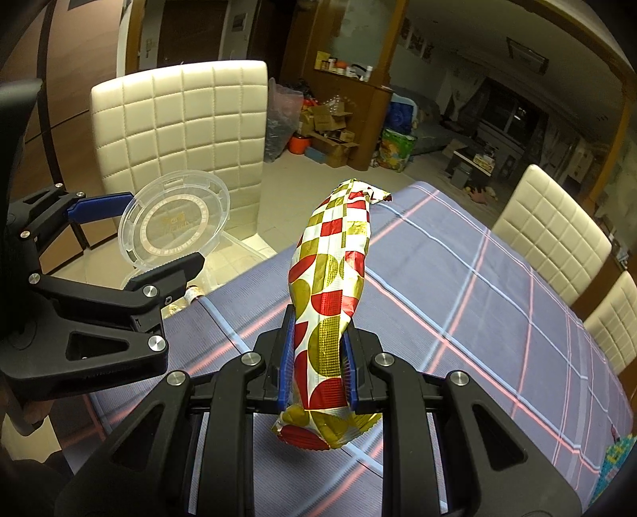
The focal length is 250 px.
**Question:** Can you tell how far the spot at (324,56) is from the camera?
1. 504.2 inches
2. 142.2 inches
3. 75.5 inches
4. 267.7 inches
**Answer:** 3. 75.5 inches

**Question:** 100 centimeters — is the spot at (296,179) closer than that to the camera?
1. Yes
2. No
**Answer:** 2. No

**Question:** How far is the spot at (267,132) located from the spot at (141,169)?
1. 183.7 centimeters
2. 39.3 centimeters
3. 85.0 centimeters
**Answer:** 1. 183.7 centimeters

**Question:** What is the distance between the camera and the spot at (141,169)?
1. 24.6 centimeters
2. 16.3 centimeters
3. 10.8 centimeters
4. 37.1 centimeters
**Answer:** 4. 37.1 centimeters

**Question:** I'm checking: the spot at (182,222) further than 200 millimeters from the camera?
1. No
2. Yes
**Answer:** 1. No

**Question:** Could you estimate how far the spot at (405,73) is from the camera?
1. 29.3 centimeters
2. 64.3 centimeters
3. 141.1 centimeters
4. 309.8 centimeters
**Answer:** 4. 309.8 centimeters

